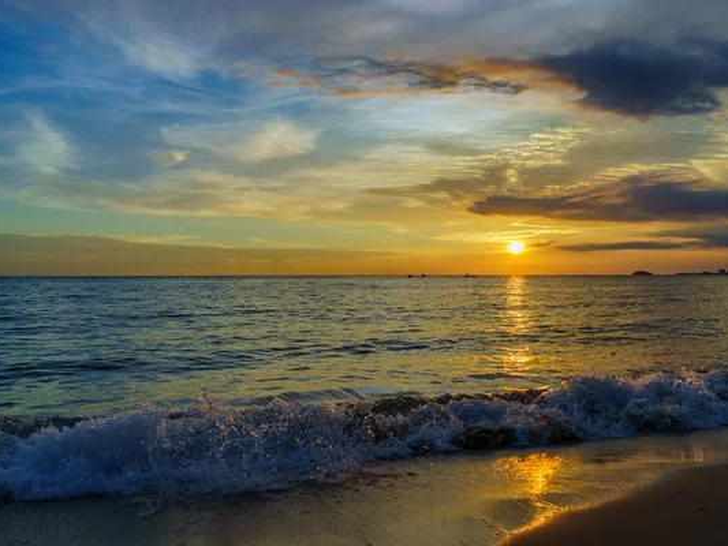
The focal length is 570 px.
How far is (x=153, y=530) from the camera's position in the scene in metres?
6.04

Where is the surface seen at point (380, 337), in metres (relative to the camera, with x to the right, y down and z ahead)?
(0.75, 2.95, 26.02)

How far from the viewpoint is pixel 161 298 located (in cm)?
6414

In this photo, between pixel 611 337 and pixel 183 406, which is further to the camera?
pixel 611 337

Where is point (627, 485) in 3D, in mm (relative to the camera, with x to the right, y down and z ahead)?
(3330, 2685, 7144)

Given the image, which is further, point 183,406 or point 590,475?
point 183,406

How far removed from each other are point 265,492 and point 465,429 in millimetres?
3745

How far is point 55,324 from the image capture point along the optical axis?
32.9m

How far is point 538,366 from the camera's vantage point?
1810cm

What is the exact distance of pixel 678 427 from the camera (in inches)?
418

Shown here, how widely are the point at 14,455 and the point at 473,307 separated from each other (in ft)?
145

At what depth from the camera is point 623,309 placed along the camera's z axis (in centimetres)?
4601

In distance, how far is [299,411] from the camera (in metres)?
9.58

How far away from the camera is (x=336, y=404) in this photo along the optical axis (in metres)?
11.2

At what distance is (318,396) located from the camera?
44.8 feet

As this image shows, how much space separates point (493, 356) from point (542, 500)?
1386cm

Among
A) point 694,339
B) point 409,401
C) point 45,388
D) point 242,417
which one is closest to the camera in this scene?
point 242,417

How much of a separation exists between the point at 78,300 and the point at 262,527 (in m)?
57.1

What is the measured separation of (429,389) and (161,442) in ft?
24.7

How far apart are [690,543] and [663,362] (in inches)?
612

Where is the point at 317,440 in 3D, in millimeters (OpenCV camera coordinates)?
(-720, 2611, 8962)

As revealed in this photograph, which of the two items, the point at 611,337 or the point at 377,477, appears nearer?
the point at 377,477

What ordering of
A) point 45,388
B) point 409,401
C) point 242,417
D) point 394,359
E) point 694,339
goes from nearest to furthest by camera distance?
point 242,417 < point 409,401 < point 45,388 < point 394,359 < point 694,339
